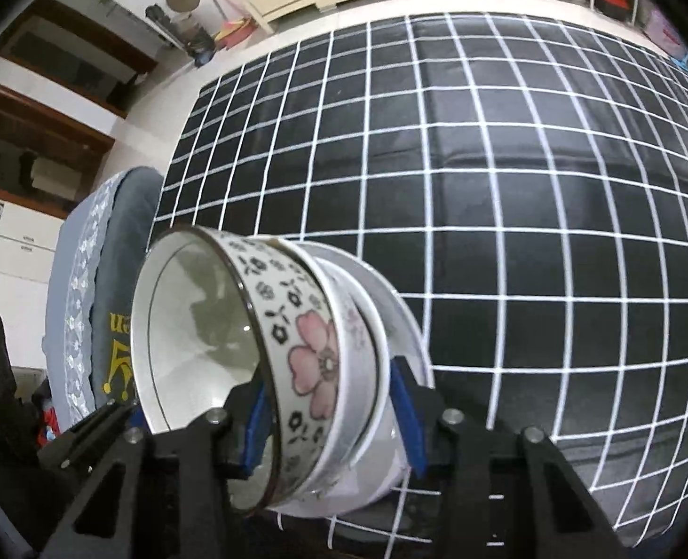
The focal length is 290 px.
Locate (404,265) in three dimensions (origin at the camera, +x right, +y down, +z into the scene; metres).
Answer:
(0.045, -0.011, 0.213)

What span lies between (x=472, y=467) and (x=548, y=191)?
0.21m

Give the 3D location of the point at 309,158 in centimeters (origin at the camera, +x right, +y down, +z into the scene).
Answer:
(-3.3, -11.9, 26.6)

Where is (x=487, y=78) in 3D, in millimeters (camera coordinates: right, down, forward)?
(146, -202, 211)

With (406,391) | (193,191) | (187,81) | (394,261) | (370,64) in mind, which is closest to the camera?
(406,391)

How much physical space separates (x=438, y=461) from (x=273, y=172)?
0.940 ft

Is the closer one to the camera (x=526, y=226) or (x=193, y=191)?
(x=526, y=226)

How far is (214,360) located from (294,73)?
353 millimetres

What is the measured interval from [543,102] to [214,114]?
42.6 cm

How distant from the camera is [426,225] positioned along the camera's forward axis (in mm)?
213

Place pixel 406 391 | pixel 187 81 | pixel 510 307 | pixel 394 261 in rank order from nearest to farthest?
pixel 406 391 → pixel 510 307 → pixel 394 261 → pixel 187 81

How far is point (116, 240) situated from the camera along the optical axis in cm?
37.5

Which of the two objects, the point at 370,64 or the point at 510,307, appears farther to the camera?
the point at 370,64

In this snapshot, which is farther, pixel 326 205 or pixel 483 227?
pixel 326 205

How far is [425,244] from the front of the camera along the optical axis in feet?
0.69

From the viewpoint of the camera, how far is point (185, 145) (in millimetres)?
362

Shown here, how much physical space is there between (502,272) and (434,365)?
0.270ft

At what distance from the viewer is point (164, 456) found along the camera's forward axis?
0.06 m

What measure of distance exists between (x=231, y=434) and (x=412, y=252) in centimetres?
17.8

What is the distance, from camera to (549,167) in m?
0.18

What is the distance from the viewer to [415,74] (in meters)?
0.24

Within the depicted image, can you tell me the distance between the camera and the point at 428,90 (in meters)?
0.23

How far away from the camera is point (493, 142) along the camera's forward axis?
0.662ft
